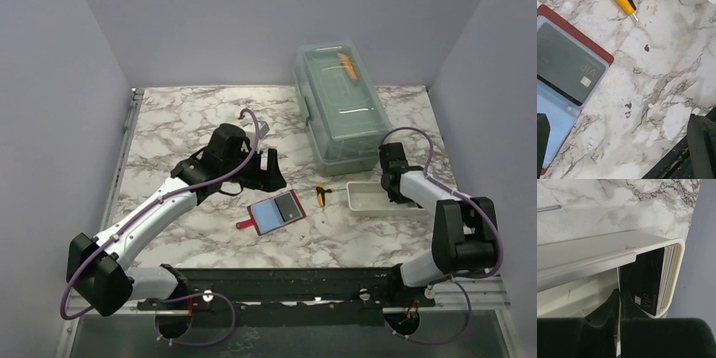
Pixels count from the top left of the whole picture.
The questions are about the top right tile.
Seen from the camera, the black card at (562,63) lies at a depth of 317 millimetres.
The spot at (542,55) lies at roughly 306 millimetres from the camera.
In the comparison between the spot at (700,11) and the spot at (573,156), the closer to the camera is the spot at (573,156).
